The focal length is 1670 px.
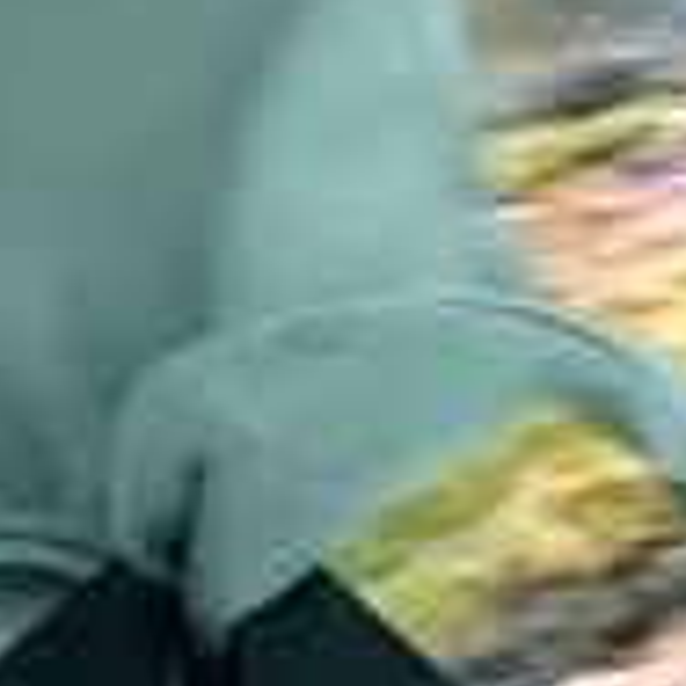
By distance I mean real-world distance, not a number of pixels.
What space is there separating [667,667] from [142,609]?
32.5cm

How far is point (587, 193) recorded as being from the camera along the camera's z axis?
0.445 m

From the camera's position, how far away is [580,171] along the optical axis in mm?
445

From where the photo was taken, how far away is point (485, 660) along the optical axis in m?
0.466

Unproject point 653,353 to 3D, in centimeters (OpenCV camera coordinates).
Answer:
(8.1, 0.3, 44.9)

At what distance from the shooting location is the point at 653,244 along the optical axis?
0.446 metres

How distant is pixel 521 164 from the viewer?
446mm

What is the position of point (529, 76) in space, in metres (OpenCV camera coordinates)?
(0.049, -0.070, 0.443)

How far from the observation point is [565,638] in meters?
0.463

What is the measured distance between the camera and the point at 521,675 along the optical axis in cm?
46.5

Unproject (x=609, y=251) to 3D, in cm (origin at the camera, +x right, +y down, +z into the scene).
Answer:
(7.0, -2.4, 44.7)

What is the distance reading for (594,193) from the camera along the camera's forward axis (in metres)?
0.445

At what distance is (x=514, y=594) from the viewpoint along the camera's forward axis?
0.462m
